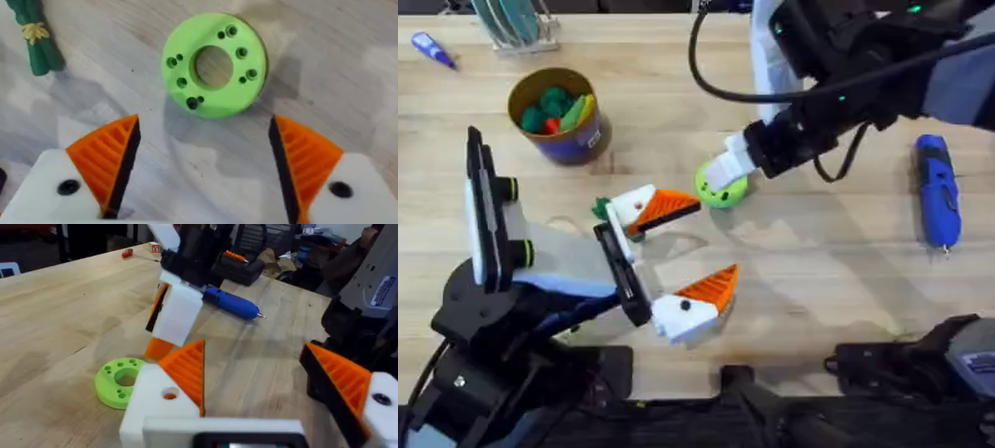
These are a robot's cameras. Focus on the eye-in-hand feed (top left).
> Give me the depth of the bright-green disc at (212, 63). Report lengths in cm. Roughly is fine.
27 cm
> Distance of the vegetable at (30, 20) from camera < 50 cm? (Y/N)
Y
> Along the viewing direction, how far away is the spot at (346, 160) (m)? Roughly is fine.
0.17 m
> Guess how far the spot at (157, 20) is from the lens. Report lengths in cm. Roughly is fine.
27 cm
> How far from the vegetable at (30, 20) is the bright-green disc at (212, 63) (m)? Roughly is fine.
0.18 m
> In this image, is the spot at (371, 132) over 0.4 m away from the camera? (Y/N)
N
